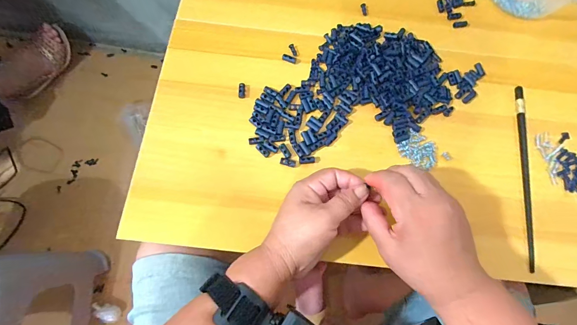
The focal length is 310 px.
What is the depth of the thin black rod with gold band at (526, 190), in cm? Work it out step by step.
Opposite edges: (518, 86), (533, 273)
Physical size ≈ 22.2 cm
Apparent size = √((533 - 518)² + (273 - 86)²) = 188 px
Depth = focal length · physical size / apparent size = 310 · 22.2 / 188 = 36.6 cm
